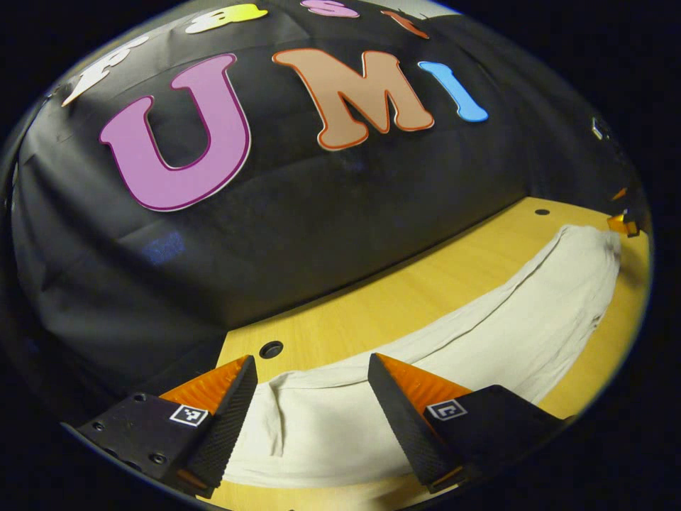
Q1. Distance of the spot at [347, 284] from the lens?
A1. It's about 50.2 centimeters away.

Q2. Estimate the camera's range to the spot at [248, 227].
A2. Its depth is about 36.9 centimeters.

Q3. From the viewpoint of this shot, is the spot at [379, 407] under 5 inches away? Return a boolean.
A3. false

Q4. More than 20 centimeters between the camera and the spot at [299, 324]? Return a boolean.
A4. true

